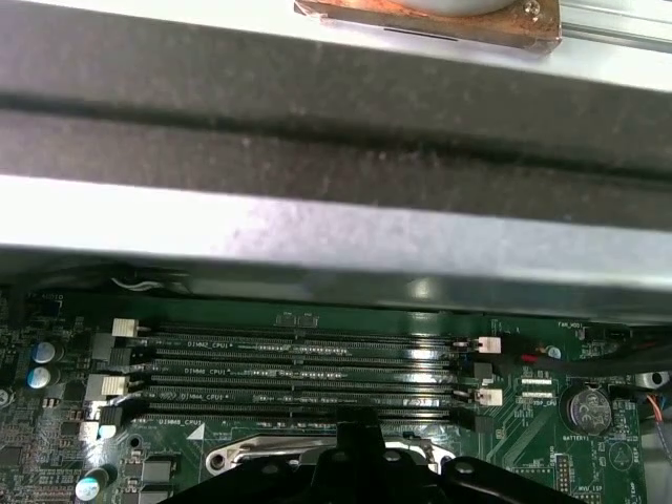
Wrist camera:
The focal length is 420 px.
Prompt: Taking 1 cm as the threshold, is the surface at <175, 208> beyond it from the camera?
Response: Yes.

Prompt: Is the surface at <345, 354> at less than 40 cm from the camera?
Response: Yes.

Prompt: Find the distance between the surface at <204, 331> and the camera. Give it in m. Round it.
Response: 0.17 m.

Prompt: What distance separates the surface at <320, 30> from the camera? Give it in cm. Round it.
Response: 23 cm.

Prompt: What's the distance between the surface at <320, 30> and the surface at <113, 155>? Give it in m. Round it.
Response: 0.23 m.

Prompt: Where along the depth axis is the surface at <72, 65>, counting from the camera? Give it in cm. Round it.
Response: 3 cm.

